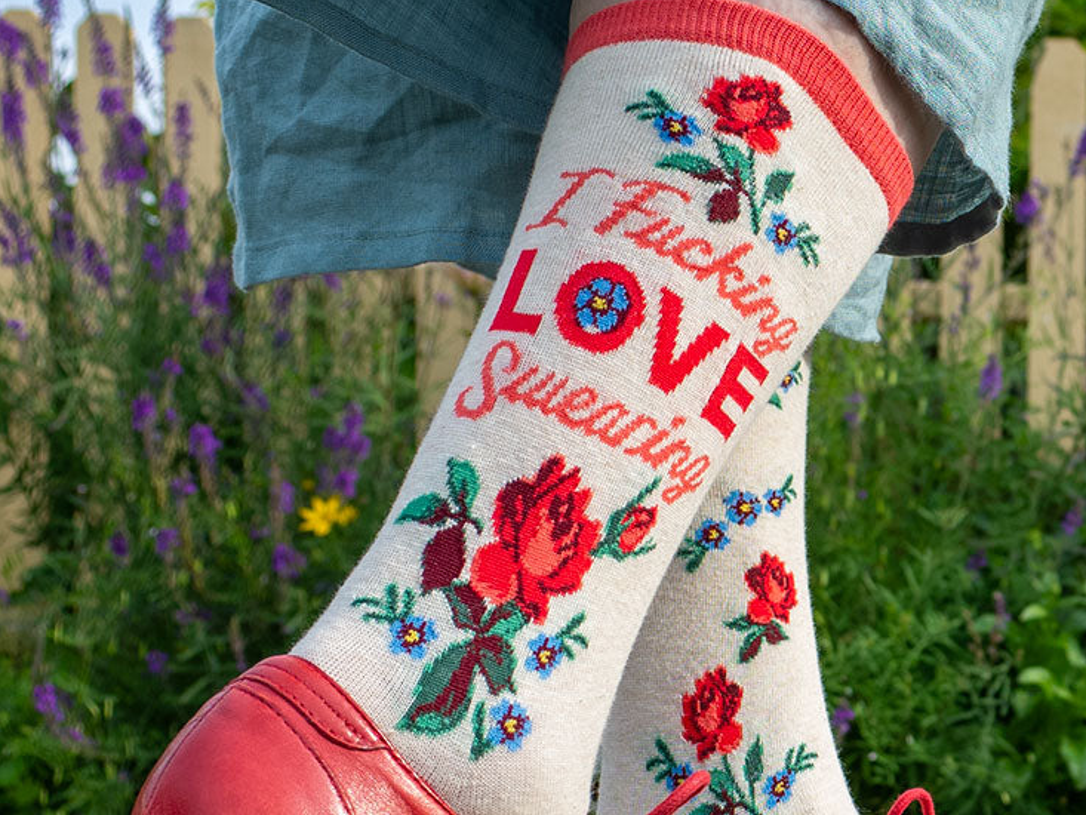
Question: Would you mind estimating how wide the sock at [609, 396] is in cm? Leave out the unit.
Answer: 8.8

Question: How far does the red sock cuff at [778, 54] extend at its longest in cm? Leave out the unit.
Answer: 10.8

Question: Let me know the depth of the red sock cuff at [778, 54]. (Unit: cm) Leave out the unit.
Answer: 79.0

